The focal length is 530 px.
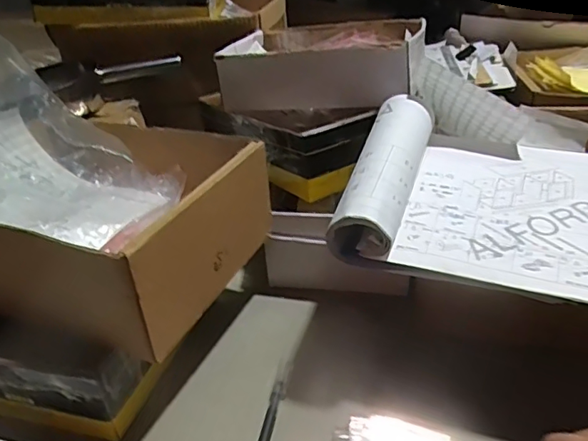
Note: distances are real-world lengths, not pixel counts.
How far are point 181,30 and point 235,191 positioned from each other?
0.387 metres

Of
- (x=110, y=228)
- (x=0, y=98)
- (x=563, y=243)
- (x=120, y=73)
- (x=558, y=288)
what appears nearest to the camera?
(x=558, y=288)

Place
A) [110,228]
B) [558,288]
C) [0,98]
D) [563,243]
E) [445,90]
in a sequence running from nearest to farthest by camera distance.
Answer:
1. [558,288]
2. [563,243]
3. [110,228]
4. [445,90]
5. [0,98]

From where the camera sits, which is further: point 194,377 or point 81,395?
point 194,377

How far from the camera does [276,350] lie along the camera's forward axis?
1.645ft

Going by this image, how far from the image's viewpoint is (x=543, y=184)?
0.480 metres

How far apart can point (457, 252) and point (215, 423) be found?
9.46 inches

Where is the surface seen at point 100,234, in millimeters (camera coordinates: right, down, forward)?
(-168, 12, 462)

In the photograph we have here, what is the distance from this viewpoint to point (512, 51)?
860mm

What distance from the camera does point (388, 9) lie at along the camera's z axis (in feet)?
3.450

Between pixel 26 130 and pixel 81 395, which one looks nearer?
pixel 81 395

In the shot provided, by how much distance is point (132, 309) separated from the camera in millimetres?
370

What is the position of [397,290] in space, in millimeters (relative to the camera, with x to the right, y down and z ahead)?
(109, 73, 553)

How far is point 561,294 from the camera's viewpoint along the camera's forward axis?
370 mm

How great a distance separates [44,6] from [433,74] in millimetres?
540

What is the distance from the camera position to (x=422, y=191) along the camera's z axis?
1.572 ft

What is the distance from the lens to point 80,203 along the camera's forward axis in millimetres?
508

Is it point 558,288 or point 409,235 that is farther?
point 409,235

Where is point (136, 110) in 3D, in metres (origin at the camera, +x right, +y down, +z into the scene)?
(-0.217, -0.151, 0.731)

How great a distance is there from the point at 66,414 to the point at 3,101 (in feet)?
1.214

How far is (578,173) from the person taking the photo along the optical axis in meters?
0.496

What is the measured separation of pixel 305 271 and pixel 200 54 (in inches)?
15.14

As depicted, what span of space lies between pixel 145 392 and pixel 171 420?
37 millimetres
